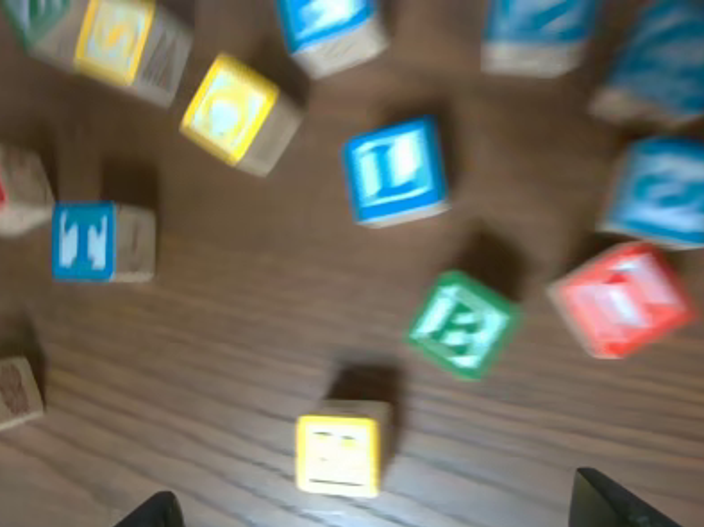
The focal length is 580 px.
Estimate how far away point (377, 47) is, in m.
0.228
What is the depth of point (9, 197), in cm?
24.8
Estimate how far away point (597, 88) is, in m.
0.216
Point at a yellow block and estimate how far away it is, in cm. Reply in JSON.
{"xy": [236, 95], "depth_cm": 21.8}
